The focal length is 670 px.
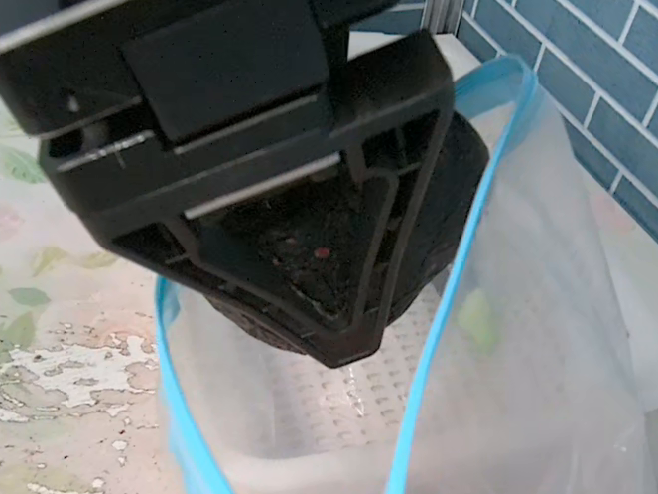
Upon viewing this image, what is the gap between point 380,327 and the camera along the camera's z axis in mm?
155

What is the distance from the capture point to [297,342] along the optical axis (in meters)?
0.155

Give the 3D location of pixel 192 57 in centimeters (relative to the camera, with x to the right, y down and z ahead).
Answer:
(-1.8, -2.3, 9.7)

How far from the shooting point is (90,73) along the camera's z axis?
9.8 centimetres

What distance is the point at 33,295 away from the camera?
0.459 meters

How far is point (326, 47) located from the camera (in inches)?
4.04

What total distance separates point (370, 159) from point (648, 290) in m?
0.506

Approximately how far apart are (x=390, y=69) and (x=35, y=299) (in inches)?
15.95

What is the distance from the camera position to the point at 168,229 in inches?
4.90

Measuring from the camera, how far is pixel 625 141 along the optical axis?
0.643 m

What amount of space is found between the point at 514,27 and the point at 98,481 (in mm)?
618

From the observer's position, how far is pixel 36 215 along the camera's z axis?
51.6 centimetres

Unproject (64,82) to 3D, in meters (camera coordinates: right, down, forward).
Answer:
(-0.035, -0.019, 0.098)
